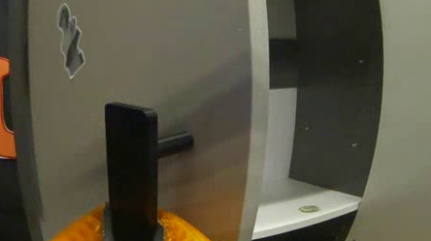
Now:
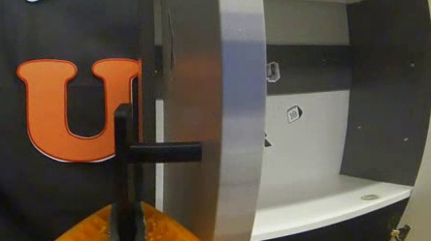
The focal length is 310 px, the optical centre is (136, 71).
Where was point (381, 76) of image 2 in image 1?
[327, 74]
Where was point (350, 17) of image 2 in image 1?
[297, 9]
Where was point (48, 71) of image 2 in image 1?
out of view
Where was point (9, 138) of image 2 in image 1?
out of view
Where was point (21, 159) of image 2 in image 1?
out of view
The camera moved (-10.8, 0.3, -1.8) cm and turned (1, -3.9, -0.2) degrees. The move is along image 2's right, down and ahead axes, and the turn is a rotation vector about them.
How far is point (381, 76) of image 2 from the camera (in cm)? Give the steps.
Same point in image 1: (327, 74)
Lens distortion: too large to triangulate
Estimated depth ~ 46.6 cm
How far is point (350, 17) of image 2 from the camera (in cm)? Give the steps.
Same point in image 1: (297, 9)
Lens distortion: too large to triangulate
Estimated depth ~ 55.1 cm
